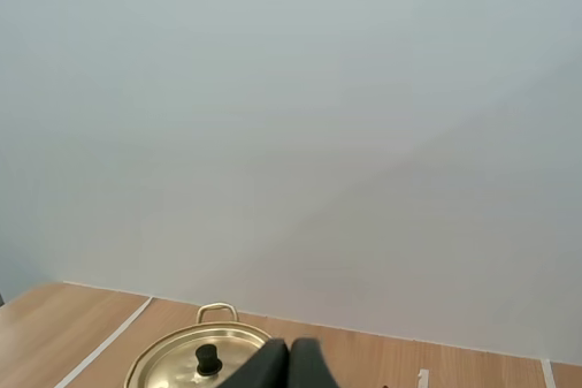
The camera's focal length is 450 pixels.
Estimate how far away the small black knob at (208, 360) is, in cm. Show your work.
Real span ≈ 3.2 cm
Opposite edges: (207, 344), (209, 374)
Apparent span = √((209 − 207)² + (374 − 344)²) = 30 px
Distance = focal length × real span / apparent span = 450 × 3.2 / 30 = 48.0 cm
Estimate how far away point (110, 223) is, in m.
0.689
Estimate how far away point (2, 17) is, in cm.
55.5
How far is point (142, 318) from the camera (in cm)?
69.4
